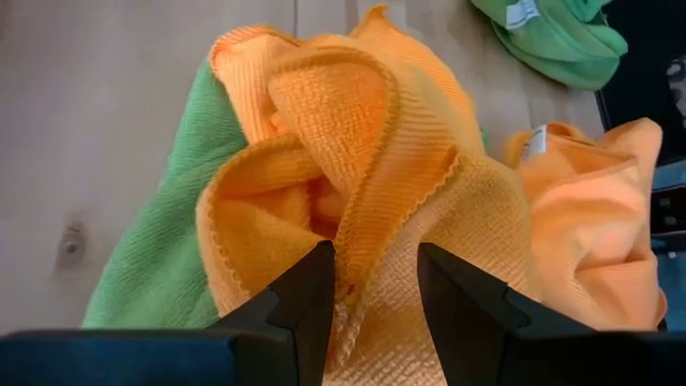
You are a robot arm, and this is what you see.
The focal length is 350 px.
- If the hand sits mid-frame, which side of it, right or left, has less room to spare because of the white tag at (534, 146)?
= right
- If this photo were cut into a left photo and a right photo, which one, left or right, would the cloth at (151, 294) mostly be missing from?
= right
